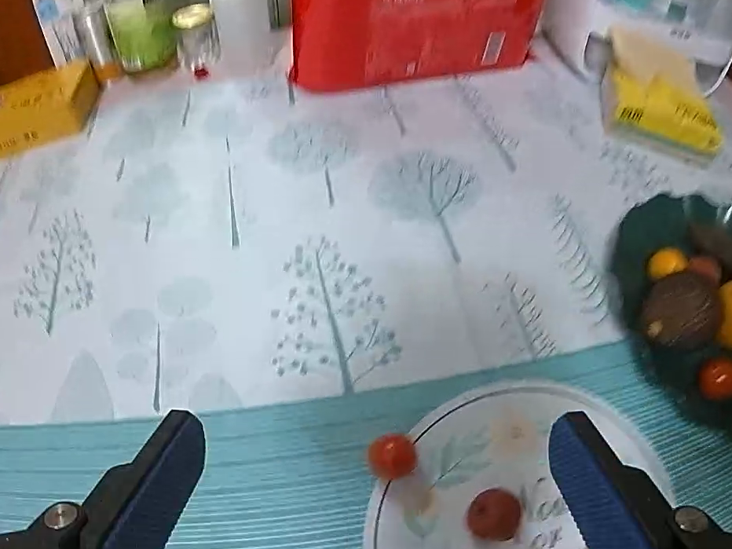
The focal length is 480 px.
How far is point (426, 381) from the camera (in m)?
0.30
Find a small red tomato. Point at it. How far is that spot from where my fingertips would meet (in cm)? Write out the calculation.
Where the fingertips would meet: pixel (370, 413), depth ≈ 13.1 cm
Small red tomato: pixel (393, 455), depth ≈ 25.0 cm
Forward = object depth - fingertip depth = 25.0 - 13.1 = 11.9 cm
Right of the fingertips ≈ 1.3 cm
Down from the fingertips ≈ 5.6 cm
Distance = sqrt(forward^2 + right^2 + down^2) = sqrt(11.9^2 + 1.3^2 + 5.6^2) = 13.2 cm
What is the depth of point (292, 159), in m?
0.41
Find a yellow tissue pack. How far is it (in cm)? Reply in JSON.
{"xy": [40, 108], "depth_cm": 41.1}
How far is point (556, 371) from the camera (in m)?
0.30
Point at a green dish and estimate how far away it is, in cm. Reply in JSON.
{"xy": [659, 221], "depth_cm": 36.2}
